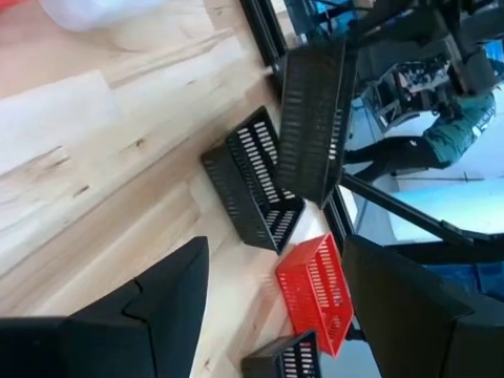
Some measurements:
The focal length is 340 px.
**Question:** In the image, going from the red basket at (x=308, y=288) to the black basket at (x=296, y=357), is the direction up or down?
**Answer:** Down.

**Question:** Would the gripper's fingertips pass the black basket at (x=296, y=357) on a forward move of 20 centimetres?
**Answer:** Nope.

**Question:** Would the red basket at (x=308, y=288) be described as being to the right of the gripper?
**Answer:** Yep.

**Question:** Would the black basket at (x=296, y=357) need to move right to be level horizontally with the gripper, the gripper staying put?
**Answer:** Nope.

